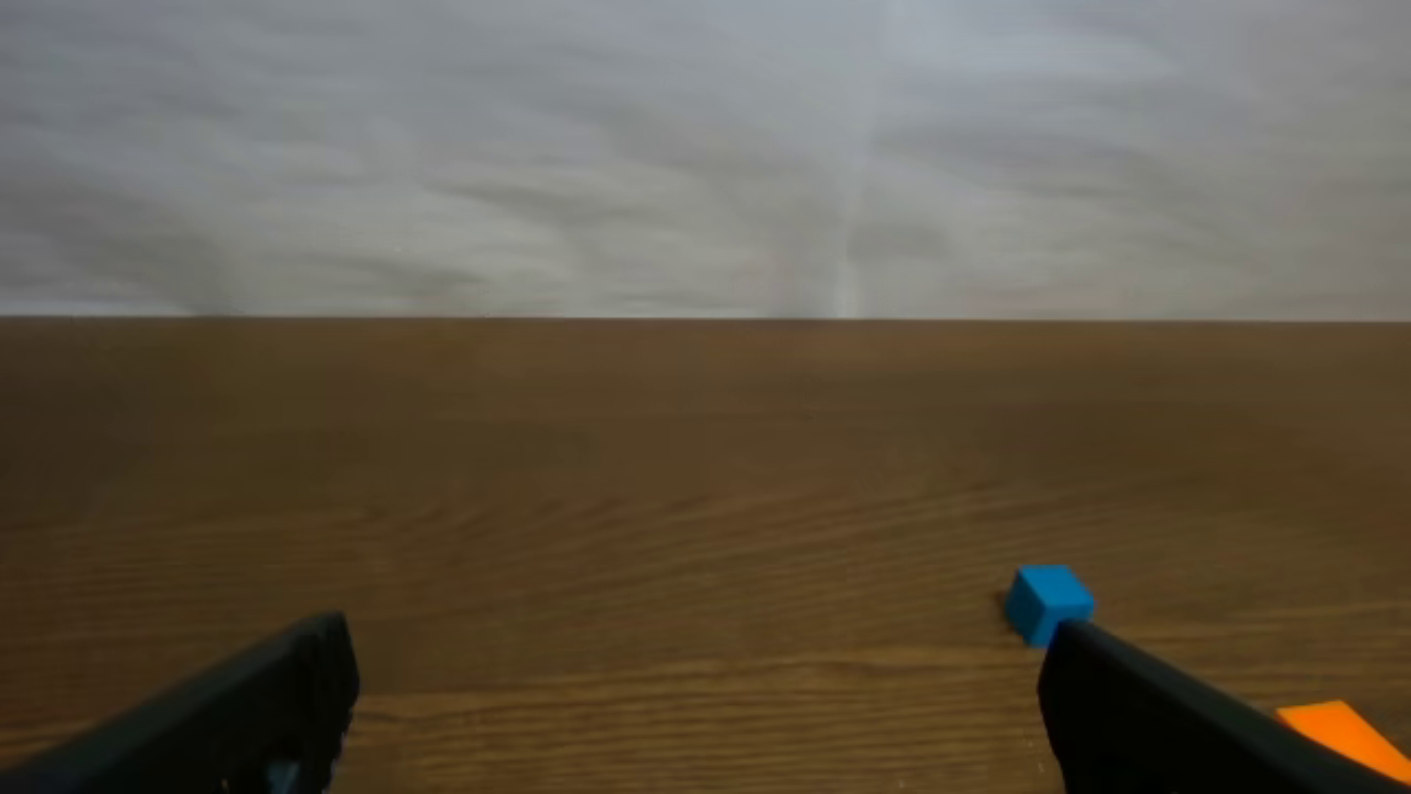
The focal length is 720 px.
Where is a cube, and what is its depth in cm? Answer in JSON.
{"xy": [1050, 598], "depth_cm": 33.3}
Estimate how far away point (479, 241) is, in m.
0.602
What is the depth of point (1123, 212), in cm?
67.9
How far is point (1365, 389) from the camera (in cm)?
63.2
